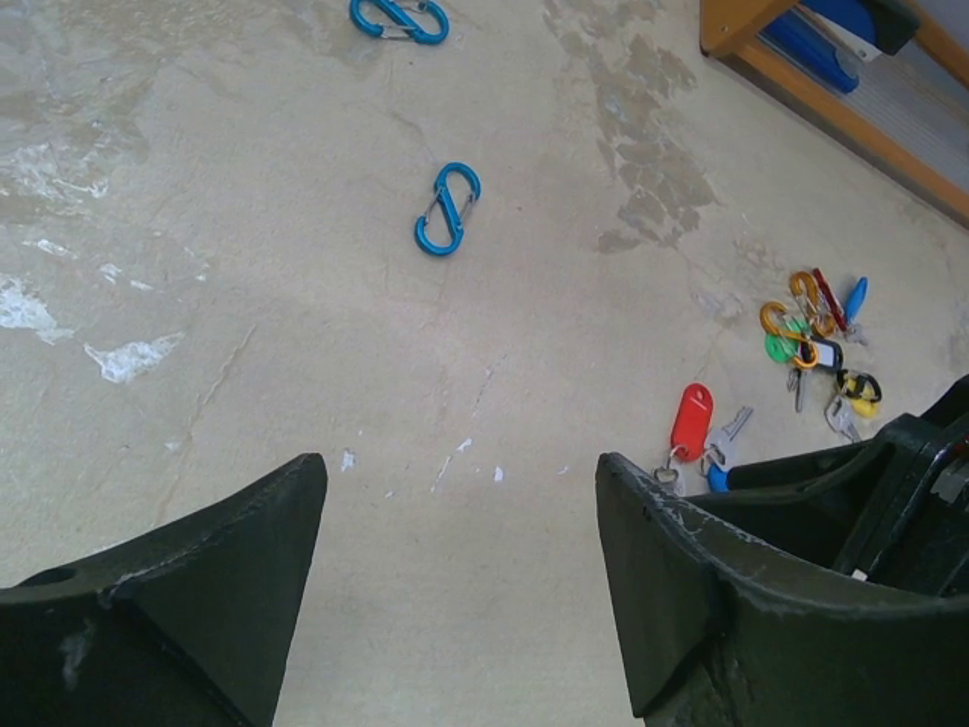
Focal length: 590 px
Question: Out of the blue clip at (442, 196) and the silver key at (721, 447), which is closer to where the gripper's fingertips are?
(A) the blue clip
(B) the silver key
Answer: (A)

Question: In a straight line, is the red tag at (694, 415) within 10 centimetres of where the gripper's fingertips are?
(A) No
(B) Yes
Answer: (A)

